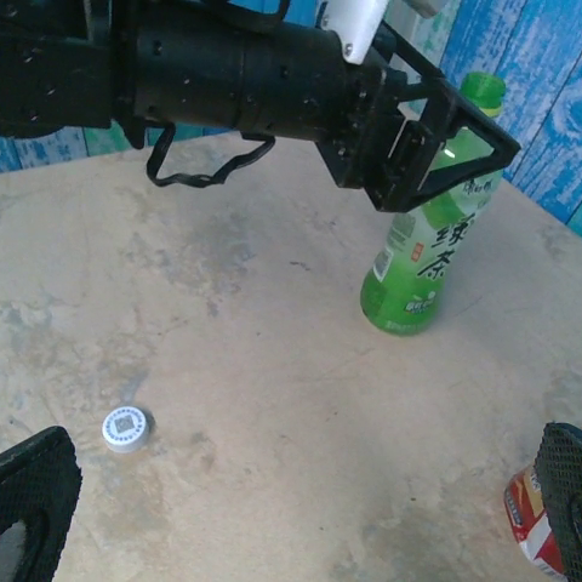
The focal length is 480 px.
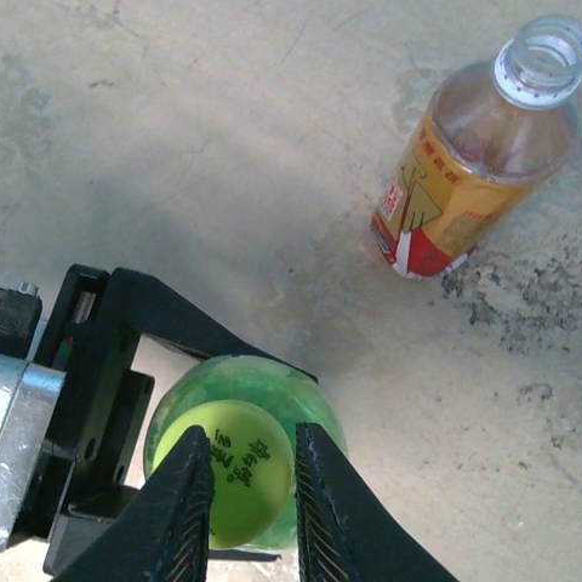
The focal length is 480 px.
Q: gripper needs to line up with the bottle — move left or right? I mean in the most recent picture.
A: Right
